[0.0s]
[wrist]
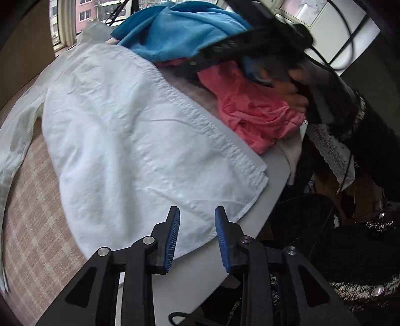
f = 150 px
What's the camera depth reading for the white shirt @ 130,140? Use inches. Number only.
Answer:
5.8
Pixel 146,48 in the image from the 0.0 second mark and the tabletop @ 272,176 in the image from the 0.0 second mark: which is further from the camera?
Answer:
pixel 146,48 in the image from the 0.0 second mark
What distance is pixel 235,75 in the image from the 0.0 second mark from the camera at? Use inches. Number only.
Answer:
8.2
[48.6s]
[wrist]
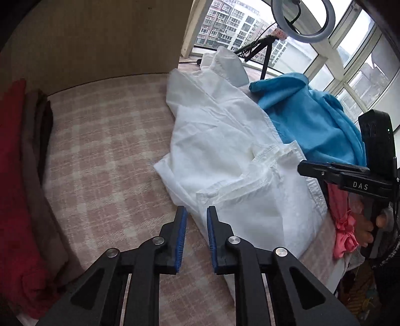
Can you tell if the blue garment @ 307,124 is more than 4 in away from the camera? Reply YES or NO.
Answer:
YES.
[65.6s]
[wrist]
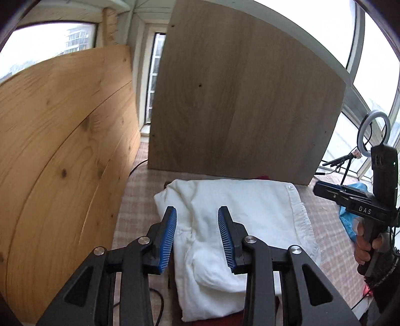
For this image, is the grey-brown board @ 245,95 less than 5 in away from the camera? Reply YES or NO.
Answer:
NO.
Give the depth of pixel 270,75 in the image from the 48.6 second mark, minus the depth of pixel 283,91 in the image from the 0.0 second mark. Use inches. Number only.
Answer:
16.1
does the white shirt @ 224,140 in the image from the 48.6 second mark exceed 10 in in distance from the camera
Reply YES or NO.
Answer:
NO.
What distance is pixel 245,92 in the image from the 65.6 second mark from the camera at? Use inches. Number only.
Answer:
11.0
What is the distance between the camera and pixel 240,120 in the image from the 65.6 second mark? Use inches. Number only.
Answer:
12.4
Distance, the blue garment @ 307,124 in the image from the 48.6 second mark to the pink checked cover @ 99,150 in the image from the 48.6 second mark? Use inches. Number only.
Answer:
14.9
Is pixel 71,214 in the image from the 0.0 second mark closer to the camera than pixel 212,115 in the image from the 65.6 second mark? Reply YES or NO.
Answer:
YES.
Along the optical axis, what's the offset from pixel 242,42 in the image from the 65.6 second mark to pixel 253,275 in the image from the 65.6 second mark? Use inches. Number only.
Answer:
-6.6
